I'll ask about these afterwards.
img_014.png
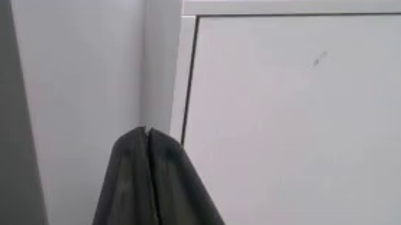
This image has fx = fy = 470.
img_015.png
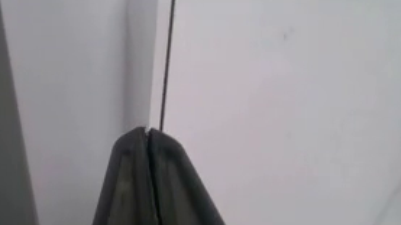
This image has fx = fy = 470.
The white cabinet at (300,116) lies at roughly 12.8 in from the camera.
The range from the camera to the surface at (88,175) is 25.0 in.
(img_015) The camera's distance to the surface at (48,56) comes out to 20.2 in.
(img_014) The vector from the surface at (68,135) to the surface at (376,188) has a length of 13.7 in.
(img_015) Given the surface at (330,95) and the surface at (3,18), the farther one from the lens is the surface at (3,18).
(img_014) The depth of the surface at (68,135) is 21.7 in.
